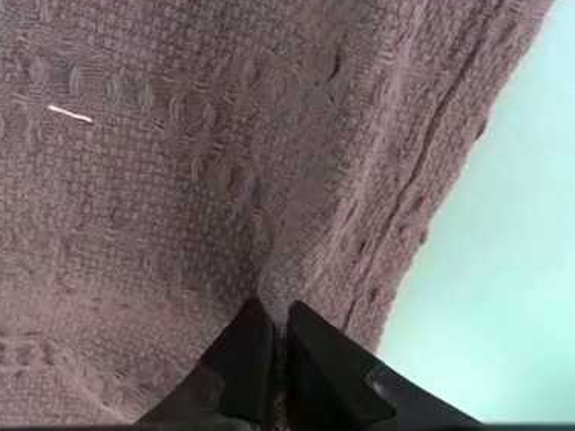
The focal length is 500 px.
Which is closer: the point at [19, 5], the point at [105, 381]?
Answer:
the point at [19, 5]
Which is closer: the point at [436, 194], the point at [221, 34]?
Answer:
the point at [221, 34]
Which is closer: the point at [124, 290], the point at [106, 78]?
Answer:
the point at [106, 78]
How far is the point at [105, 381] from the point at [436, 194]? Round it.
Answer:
about 4 inches
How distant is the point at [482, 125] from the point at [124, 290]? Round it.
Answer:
about 4 inches
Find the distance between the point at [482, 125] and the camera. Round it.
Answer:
about 5 inches
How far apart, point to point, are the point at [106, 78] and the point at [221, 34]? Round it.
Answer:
about 1 inch
